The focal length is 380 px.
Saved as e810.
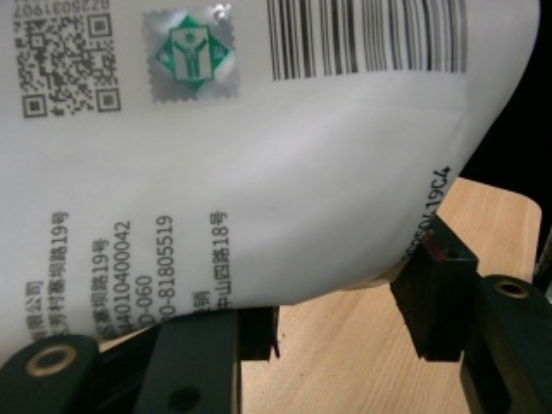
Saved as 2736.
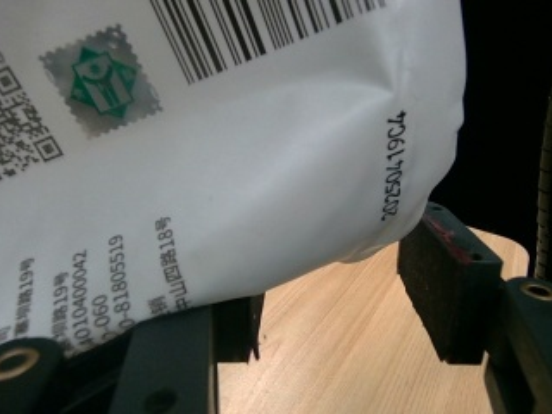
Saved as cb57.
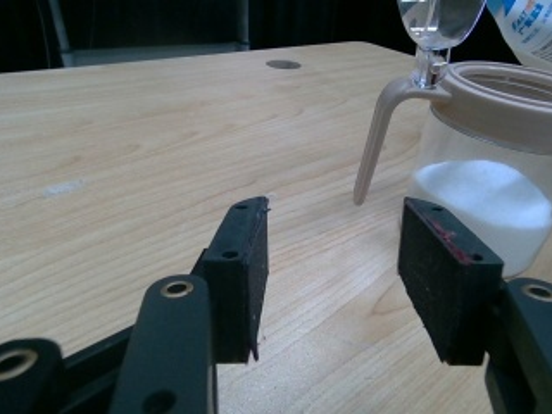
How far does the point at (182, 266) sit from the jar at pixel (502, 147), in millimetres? About 160mm
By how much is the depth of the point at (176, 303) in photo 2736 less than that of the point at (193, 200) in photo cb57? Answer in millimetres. 178mm
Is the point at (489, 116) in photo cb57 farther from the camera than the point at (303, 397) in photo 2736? No
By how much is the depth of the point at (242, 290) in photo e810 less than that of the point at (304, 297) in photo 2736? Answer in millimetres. 214mm
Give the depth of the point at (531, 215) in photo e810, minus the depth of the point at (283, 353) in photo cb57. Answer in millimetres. 155mm
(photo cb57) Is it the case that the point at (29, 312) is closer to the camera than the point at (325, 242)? Yes
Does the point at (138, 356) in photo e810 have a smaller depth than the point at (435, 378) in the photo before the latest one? Yes
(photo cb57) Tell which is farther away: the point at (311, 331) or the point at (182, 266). The point at (182, 266)
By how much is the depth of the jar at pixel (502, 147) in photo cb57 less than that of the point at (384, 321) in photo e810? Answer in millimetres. 63mm
